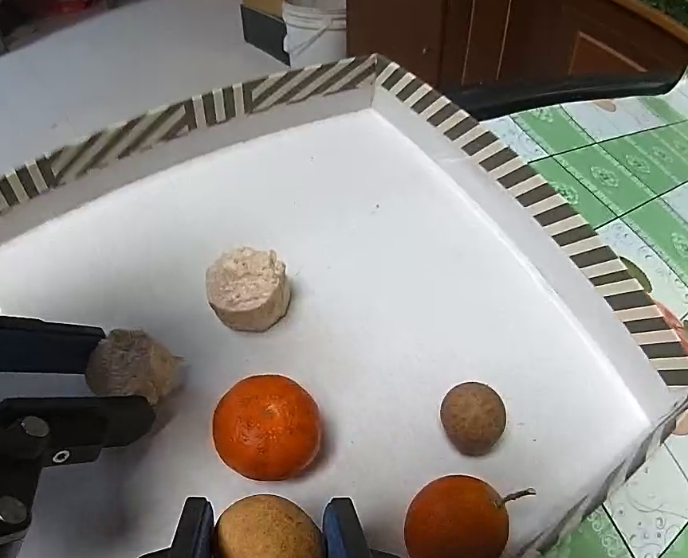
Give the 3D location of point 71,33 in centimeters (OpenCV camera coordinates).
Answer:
(-164.3, -174.2, 260.0)

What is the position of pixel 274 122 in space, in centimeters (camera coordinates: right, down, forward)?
(-3.4, -8.4, 25.2)

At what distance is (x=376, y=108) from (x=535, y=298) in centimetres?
14.1

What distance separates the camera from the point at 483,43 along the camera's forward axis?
1.28m

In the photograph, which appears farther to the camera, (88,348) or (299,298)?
(299,298)

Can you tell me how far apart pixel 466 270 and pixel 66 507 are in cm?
18.2

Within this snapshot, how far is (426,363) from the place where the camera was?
17.9cm

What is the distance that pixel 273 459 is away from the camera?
13.1cm

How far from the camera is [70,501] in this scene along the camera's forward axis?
0.433 feet

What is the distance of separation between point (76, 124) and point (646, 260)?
2.04m

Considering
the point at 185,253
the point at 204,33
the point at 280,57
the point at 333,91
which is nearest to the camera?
the point at 185,253

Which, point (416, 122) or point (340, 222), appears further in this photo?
point (416, 122)

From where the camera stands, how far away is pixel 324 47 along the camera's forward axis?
1.69 meters

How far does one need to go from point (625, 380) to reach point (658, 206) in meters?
0.16

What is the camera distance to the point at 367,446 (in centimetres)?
15.6

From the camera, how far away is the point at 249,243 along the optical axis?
0.682ft

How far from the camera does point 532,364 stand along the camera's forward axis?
0.601 ft

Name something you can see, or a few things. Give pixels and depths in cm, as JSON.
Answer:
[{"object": "tan round fruit", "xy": [269, 547], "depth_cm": 9.6}]
